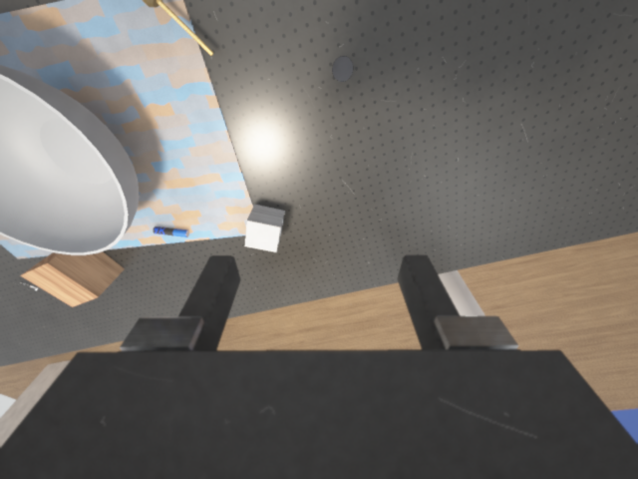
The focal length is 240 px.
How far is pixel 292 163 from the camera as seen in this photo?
282 mm

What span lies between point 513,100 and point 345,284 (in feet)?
1.008

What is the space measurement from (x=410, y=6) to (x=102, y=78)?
28.7 centimetres

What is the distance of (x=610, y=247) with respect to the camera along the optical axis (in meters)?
1.480

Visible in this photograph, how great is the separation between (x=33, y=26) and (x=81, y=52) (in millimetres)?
36

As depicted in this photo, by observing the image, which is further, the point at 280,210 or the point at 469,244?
the point at 469,244

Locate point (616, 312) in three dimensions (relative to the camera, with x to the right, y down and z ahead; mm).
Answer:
(2274, 560, 1855)

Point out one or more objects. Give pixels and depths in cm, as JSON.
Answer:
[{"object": "battery", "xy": [170, 232], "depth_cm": 32.9}, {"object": "bowl", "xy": [60, 171], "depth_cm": 28.4}, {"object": "block", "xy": [264, 228], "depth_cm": 28.6}]

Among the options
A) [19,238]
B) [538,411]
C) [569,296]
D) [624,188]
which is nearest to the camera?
[538,411]

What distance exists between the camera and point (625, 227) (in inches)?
12.89

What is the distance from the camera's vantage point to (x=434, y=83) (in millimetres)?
233

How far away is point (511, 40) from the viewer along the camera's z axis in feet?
0.699

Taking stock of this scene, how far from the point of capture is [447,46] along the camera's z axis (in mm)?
216

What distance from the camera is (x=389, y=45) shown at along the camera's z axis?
0.710ft

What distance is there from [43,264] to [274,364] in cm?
41.3

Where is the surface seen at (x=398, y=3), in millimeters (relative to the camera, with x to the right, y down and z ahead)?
(65, -194, 200)

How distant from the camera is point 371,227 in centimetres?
33.4

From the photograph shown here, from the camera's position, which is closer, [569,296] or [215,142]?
[215,142]
